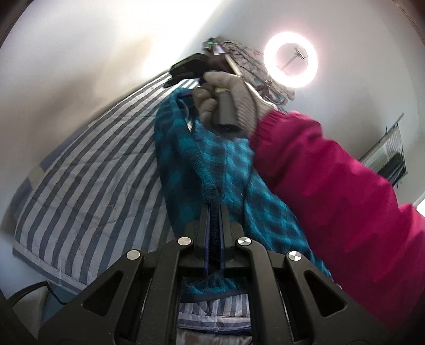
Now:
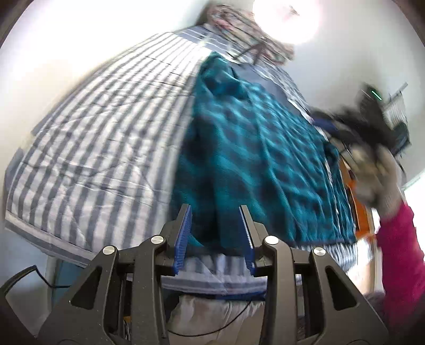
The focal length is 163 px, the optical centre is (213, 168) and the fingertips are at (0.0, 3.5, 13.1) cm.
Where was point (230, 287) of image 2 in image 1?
[222, 325]
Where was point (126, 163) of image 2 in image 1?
[134, 217]
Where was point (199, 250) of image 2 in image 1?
[197, 297]
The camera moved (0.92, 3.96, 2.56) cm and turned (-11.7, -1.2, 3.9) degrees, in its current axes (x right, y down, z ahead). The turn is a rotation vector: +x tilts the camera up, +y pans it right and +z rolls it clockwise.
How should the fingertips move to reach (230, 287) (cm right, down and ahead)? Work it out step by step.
In image 1: (222, 325)
Lens distortion: too large to triangulate
Depth by eye ~ 17.1 cm
Right of the camera ~ 2.2 cm
Down from the camera ~ 15.6 cm
From the fingertips = (right, down, depth) - fingertips = (2.2, 15.6, 17.1) - (0.0, 3.5, 13.1) = (2.2, 12.1, 4.0) cm
Between the fingers? no
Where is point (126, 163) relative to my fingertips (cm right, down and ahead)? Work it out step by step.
In image 1: (134, 217)
Lens distortion: too large to triangulate
Depth by eye ~ 19.1 cm
Right of the camera ~ -11.3 cm
Down from the camera ~ -0.6 cm
From the fingertips = (right, down, depth) - fingertips = (-11.3, -0.6, 19.1) - (0.0, 3.5, 13.1) = (-11.3, -4.1, 6.0) cm
Between the fingers? no
